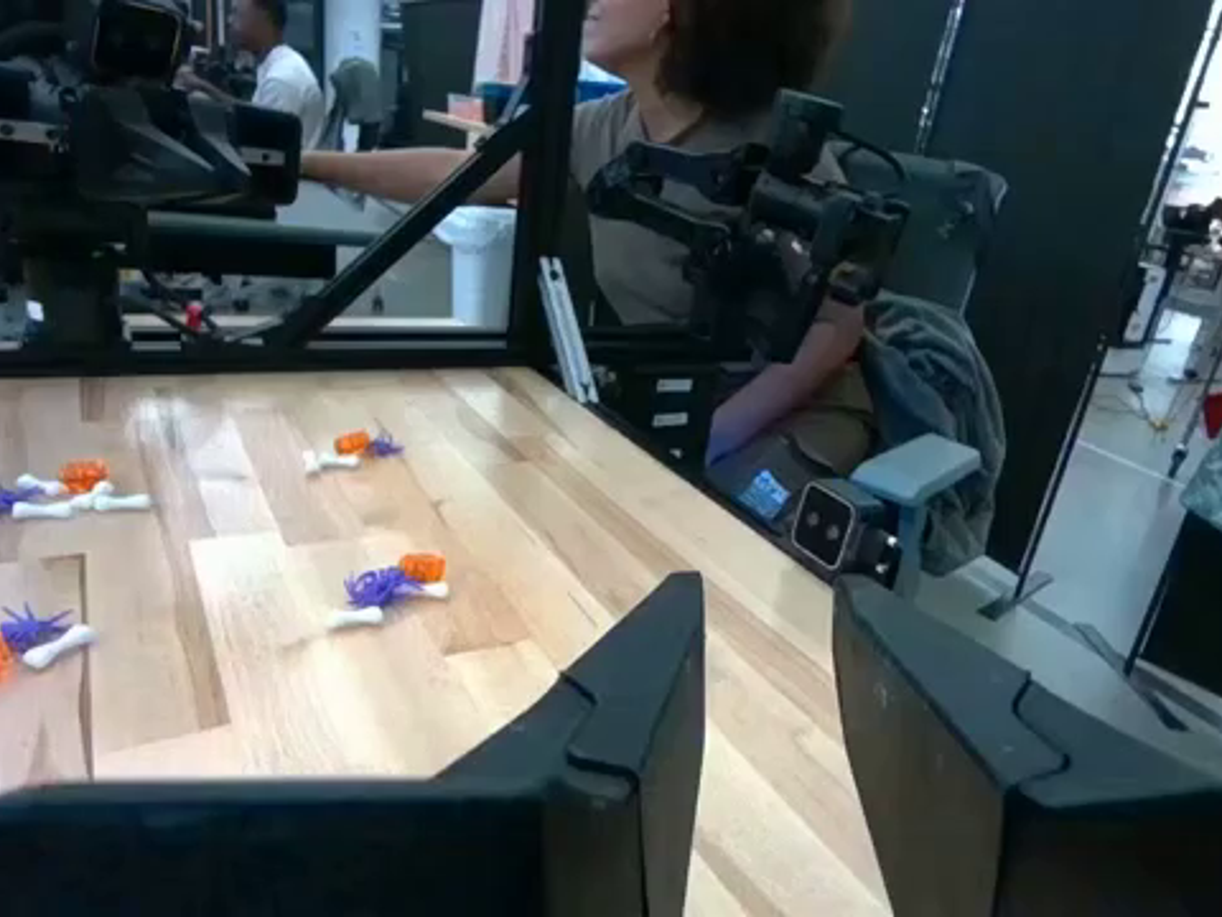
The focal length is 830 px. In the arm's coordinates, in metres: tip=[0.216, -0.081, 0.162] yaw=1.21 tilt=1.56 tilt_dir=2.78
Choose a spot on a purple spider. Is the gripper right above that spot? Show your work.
Purple spider: pixel (31, 627)
Going straight down, the gripper lands: below the picture
Error right in the picture ≈ -0.268 m
Error up in the picture ≈ 0.201 m
Picture right, in the arm's axes = (cos(yaw), sin(yaw)) = (cos(1.21), sin(1.21)) = (0.353, 0.936)
Picture up, in the arm's axes = (-sin(yaw), cos(yaw)) = (-0.936, 0.353)
Move = error right × picture right + error up × picture up = -0.268 × (0.353, 0.936) + 0.201 × (-0.936, 0.353) = (-0.283, -0.180) m
Target = tip + move = (0.216, -0.081) + (-0.283, -0.180) = (-0.067, -0.261) m
Distance to move = √((-0.283)² + (-0.180)²) = 0.335 m
Lined up (within 0.02 m)? 0.335 ≥ 0.02, so no
